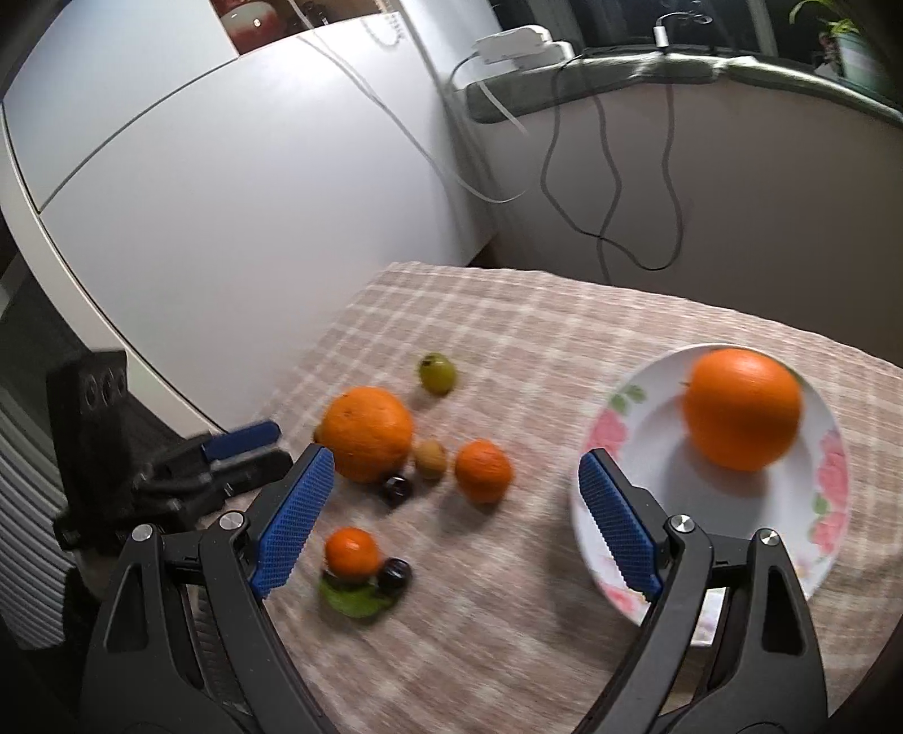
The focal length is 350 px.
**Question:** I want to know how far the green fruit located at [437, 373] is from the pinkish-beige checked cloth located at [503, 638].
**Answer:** approx 0.203 m

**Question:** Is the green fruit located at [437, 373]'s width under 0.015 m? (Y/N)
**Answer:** N

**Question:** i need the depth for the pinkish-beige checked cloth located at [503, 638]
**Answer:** 0.146 m from the camera.

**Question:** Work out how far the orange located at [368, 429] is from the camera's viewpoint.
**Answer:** I'd estimate 0.233 m.

